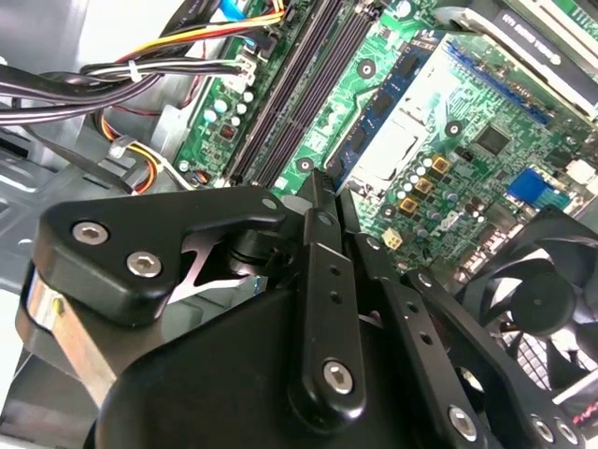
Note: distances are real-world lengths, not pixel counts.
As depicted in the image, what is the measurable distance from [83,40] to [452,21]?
22.5cm

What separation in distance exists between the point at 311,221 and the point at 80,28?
22.2 cm

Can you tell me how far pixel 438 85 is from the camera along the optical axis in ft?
0.79

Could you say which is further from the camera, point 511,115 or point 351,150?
point 511,115

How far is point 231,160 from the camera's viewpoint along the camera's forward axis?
0.26 m

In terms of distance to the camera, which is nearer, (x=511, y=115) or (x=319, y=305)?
(x=319, y=305)

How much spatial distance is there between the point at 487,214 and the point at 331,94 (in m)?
0.16

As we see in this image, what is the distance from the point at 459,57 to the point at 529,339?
174mm

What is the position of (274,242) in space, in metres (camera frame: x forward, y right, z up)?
(0.110, -0.007, -0.006)

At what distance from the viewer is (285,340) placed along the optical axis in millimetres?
76

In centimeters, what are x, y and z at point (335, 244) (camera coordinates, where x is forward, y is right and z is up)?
(11.2, 1.2, -0.7)

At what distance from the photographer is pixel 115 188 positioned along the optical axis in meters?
0.20

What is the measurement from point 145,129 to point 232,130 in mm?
68

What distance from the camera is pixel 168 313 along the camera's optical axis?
0.981ft

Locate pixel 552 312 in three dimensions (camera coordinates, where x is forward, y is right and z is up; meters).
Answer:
(0.198, 0.138, -0.049)

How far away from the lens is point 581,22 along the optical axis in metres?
0.22

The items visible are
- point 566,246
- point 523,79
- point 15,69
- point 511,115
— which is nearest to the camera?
point 15,69

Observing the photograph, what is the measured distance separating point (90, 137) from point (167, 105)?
54mm

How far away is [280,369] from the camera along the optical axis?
6.9cm

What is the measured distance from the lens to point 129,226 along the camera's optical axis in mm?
78

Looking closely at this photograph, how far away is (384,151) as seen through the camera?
25.5cm

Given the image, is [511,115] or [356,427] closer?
[356,427]

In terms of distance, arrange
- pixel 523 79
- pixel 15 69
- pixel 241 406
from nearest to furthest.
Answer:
pixel 241 406 → pixel 15 69 → pixel 523 79
